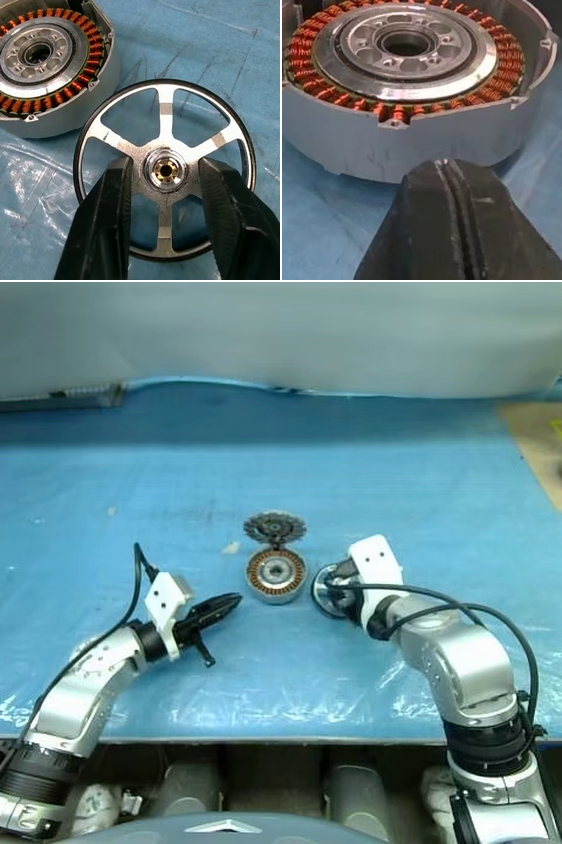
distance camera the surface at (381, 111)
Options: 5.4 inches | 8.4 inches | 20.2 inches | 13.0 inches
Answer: 5.4 inches
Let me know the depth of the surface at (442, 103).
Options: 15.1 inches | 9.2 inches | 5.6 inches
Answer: 5.6 inches
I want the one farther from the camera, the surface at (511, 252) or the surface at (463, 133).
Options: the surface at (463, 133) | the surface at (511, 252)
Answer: the surface at (463, 133)
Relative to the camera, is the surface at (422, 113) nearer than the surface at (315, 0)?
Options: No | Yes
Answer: Yes
